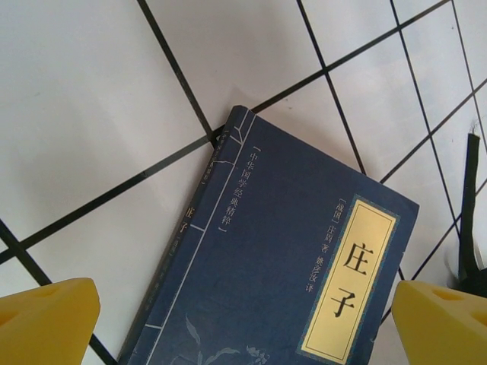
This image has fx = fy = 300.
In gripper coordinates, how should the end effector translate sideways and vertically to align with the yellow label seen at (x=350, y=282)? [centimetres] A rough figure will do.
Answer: 6 centimetres right / 6 centimetres down
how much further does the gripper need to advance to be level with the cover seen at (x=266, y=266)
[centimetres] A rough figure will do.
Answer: 6 centimetres
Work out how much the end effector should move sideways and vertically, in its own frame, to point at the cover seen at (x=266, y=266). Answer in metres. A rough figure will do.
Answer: 0.01 metres right / 0.04 metres down
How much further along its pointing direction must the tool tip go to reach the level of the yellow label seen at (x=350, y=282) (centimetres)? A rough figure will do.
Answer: 6 centimetres
